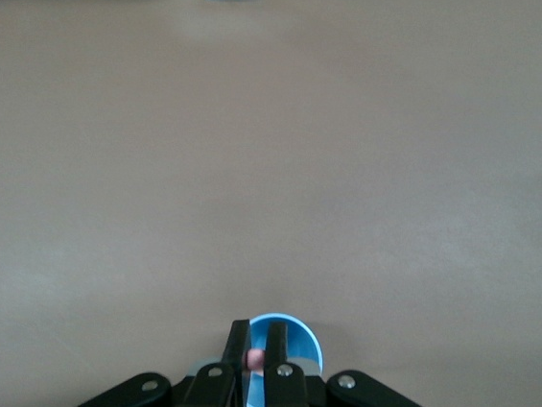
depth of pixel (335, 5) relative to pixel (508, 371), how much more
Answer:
13.9 cm
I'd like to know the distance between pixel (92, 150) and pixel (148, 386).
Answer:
42.4 cm
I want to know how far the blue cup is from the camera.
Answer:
31.9 cm
